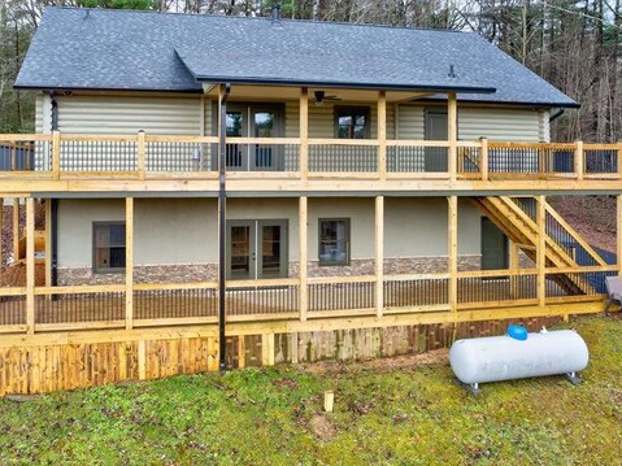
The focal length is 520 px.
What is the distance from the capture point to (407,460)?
803cm

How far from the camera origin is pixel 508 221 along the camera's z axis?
13106mm

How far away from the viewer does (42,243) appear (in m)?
14.8

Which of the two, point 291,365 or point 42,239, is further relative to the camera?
point 42,239

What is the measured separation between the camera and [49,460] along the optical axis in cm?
750

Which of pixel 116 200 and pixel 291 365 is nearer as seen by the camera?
pixel 291 365

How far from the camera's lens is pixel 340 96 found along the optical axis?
12.7 m

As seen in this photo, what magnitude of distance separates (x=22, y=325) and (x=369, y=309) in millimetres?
6751

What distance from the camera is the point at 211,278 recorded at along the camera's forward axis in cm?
1314

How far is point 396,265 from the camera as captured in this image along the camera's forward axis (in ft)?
47.7

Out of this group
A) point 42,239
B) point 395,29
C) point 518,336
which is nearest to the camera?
point 518,336

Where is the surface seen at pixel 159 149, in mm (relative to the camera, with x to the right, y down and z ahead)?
(-3525, -1928, 11967)

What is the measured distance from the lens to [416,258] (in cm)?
1468

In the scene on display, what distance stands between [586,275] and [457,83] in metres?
5.63

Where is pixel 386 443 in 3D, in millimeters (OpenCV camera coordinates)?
(1185, 3322, 8314)

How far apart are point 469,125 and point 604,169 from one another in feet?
12.2

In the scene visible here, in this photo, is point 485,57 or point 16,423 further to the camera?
point 485,57

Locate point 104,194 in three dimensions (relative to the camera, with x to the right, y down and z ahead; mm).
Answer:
(-3909, -738, 9720)

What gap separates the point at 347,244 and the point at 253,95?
464 centimetres

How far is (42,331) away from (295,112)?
815 centimetres

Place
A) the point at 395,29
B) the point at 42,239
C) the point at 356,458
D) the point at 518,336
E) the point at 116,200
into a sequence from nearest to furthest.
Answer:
the point at 356,458
the point at 518,336
the point at 116,200
the point at 42,239
the point at 395,29

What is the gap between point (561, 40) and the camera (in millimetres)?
32170

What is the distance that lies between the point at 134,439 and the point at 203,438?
1.06 metres
